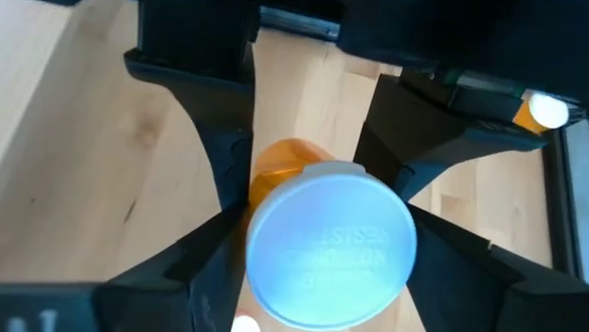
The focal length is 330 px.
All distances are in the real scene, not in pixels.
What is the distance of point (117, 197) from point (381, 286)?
0.997 feet

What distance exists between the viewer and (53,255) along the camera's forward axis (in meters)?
0.290

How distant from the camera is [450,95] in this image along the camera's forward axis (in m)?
0.096

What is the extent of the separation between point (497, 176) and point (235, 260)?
0.441m

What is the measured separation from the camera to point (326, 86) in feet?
1.366

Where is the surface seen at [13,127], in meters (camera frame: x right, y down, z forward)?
(-0.163, -0.023, 0.183)

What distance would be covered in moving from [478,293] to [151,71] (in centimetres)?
8.6

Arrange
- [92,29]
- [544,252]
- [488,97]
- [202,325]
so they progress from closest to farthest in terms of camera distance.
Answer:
[202,325], [488,97], [92,29], [544,252]

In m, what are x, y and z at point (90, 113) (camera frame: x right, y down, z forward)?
(-0.217, -0.055, 0.338)

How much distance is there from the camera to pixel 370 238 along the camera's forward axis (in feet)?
0.289

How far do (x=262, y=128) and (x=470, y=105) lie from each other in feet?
0.974

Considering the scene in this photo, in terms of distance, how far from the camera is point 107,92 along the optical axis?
349mm

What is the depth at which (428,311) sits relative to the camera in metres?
0.082

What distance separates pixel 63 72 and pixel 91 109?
5.5 cm

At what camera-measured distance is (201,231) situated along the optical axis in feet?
0.273

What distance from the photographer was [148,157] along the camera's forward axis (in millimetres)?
338

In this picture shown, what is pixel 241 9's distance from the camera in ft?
0.248

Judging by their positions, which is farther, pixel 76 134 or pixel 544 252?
pixel 544 252

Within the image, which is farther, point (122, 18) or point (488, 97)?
point (122, 18)

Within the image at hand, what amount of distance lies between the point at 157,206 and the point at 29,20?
0.604ft

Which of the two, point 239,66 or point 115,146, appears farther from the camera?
point 115,146

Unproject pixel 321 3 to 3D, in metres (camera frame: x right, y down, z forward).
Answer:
(0.008, -0.047, 0.094)

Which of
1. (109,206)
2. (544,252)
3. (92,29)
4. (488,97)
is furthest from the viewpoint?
(544,252)
